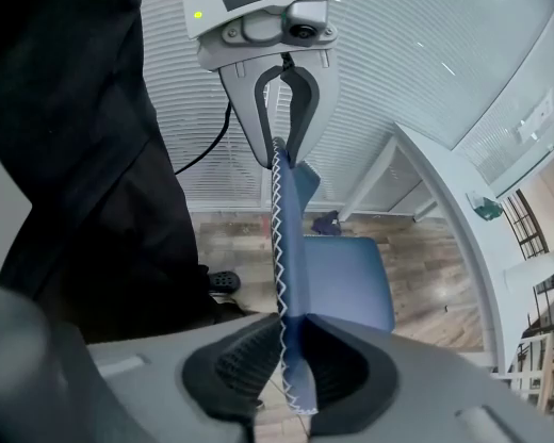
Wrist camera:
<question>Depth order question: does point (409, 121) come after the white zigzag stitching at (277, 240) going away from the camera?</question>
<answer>yes</answer>
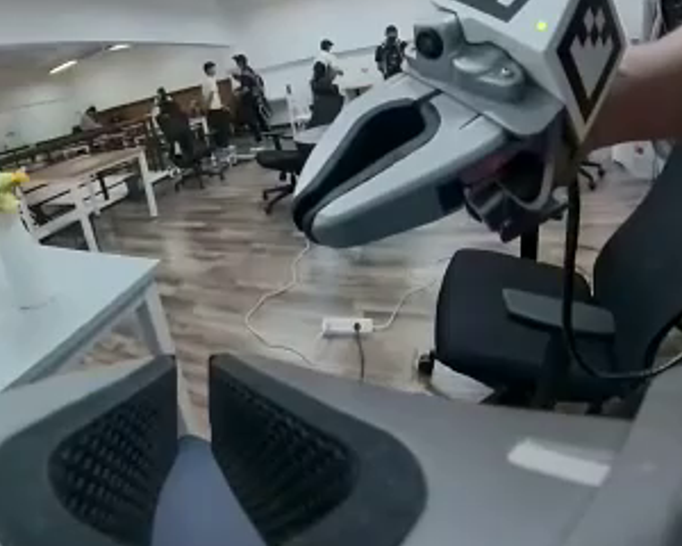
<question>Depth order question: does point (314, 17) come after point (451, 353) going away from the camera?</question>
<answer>yes</answer>
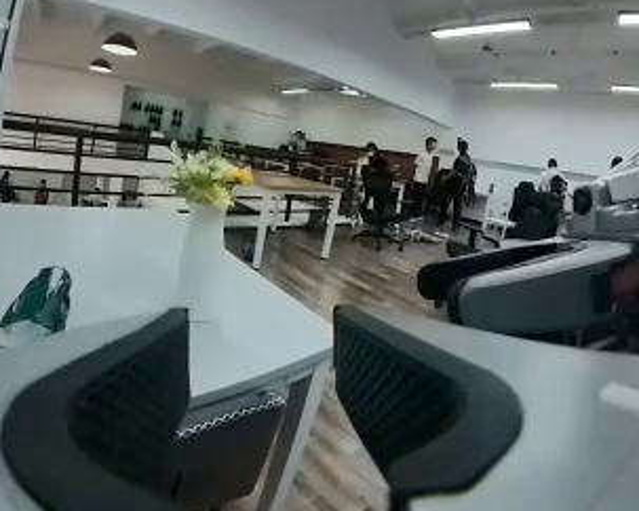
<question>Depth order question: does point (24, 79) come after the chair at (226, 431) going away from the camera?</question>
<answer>yes</answer>
